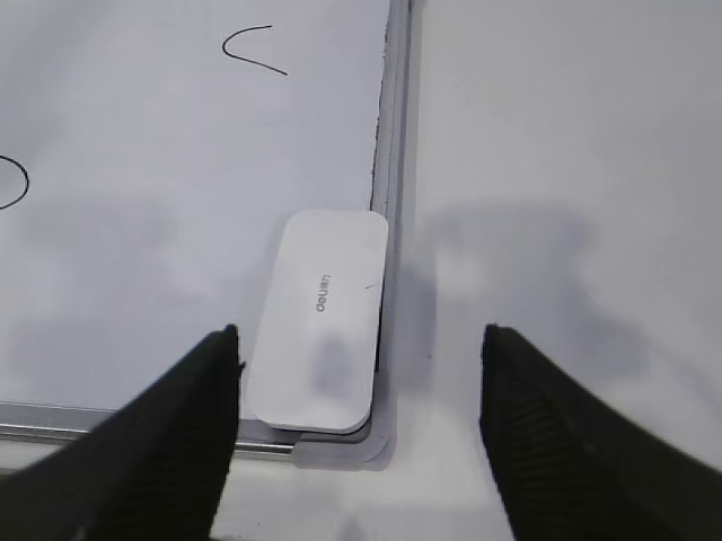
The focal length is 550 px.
[request] With the gripper not moving, is it right or left that the blackboard located at 137,169 must go in the image to align with it?
[reply] right
[request] If the blackboard located at 137,169 stays put, which way does the eraser located at 319,335 go to reach it, right or left?
[reply] left
[request] Answer down or up: on screen, which way is the eraser located at 319,335 from the blackboard located at 137,169?
[reply] down
